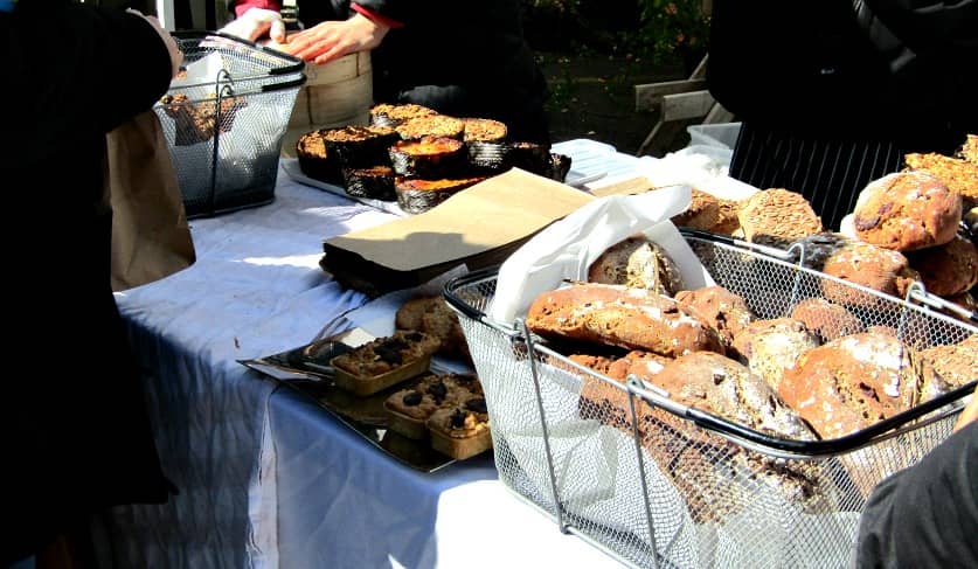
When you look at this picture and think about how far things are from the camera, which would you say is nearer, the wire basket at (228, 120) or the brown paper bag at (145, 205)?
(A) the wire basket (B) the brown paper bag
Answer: (B) the brown paper bag
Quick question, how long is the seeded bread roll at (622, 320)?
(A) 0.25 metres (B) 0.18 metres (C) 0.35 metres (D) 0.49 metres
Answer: (B) 0.18 metres
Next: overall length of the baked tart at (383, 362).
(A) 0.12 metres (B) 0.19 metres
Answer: (A) 0.12 metres
